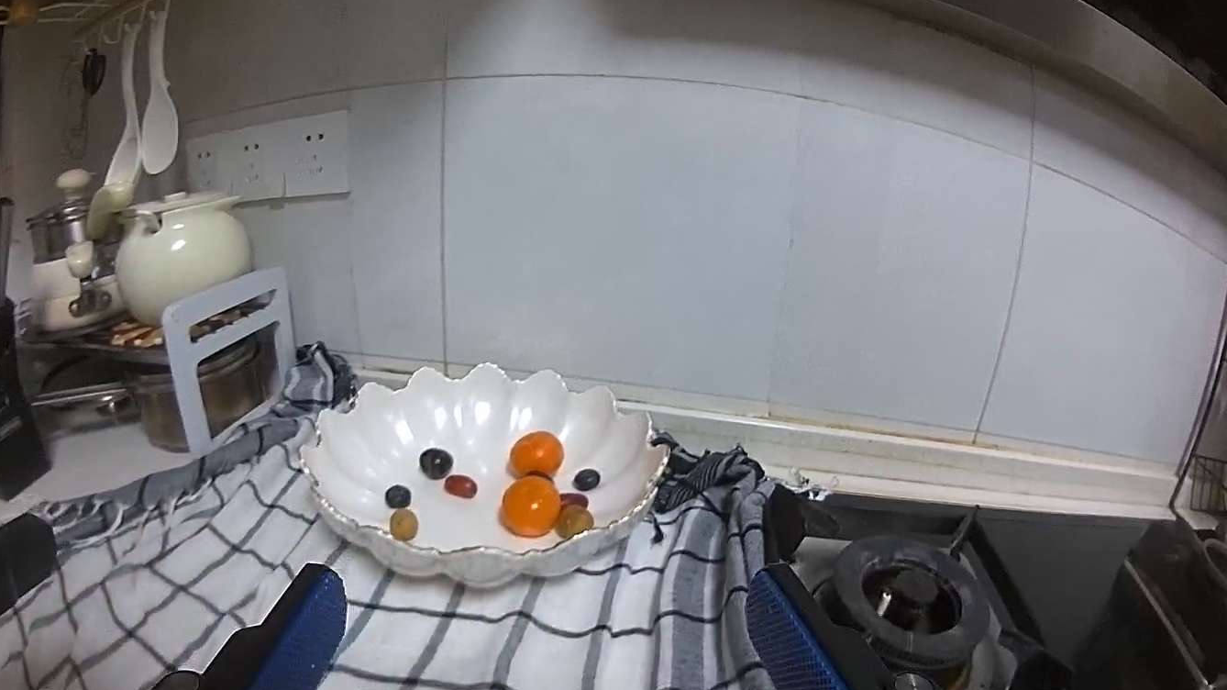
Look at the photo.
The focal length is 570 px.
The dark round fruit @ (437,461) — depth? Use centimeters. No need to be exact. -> ~48 cm
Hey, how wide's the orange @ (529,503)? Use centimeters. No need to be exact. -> ~4 cm
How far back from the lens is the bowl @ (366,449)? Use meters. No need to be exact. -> ~0.48 m
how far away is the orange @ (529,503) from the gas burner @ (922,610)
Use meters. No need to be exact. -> ~0.29 m
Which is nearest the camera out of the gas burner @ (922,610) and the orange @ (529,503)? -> the gas burner
